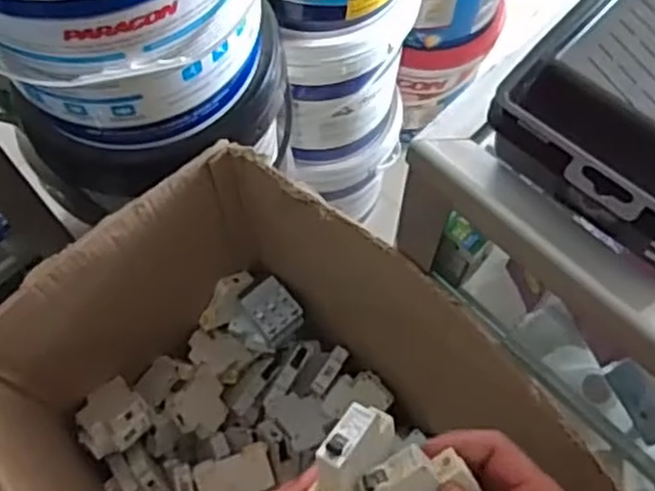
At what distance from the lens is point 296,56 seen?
97.3cm

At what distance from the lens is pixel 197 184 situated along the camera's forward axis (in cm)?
69.3

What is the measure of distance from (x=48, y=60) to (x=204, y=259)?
0.388 metres

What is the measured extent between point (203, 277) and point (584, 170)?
633 millimetres

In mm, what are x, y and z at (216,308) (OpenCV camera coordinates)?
(-148, 75, 960)

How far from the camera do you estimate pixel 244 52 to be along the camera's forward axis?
0.677m

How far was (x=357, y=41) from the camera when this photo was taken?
37.99 inches

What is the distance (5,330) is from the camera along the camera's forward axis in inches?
25.64

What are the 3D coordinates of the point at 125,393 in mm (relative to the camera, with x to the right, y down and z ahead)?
(-246, 170, 897)

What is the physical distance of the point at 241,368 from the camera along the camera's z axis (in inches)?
39.83

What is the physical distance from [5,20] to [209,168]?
0.769 feet

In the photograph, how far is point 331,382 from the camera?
3.072 feet

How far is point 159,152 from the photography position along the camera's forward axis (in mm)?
720

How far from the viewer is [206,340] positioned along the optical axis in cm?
98.7

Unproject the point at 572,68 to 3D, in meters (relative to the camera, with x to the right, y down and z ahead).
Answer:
(0.144, -0.106, 0.419)
